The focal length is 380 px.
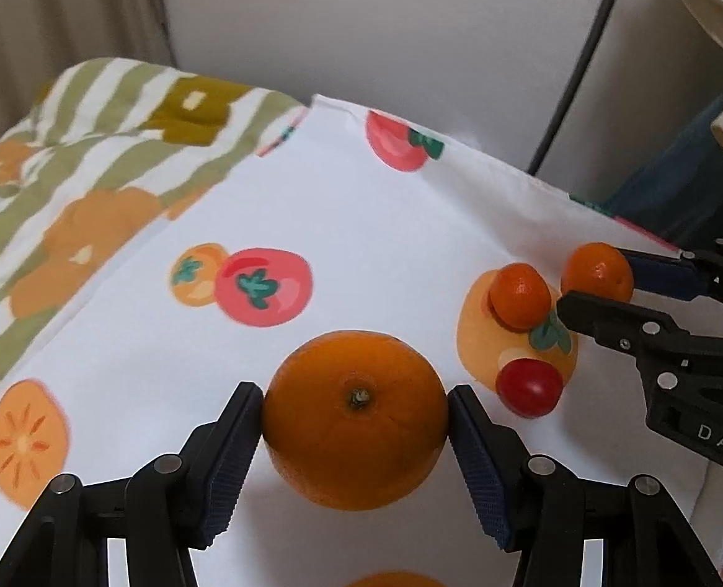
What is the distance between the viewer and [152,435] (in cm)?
17.0

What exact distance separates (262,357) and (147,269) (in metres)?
0.107

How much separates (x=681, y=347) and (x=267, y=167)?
0.290 meters

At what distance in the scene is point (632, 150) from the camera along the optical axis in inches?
20.52

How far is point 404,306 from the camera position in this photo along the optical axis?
0.221 meters

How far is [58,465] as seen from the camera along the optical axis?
15.0 cm

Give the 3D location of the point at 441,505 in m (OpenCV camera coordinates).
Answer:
(0.039, 0.102, 0.161)

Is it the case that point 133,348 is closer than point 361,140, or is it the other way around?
point 133,348

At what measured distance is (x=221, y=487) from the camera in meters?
0.074

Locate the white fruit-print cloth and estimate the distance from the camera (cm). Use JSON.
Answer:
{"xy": [396, 211], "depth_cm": 26.2}

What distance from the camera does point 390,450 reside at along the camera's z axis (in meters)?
0.093

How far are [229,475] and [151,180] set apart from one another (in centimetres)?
55.9

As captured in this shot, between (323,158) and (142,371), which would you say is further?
(323,158)

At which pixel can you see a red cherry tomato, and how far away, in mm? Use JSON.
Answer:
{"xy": [529, 388], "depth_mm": 173}

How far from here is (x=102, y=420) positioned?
0.170 meters

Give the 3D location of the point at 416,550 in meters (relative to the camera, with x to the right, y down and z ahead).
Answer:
(0.026, 0.120, 0.148)

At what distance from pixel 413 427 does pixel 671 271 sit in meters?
0.137

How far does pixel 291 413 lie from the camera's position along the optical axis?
0.320 feet
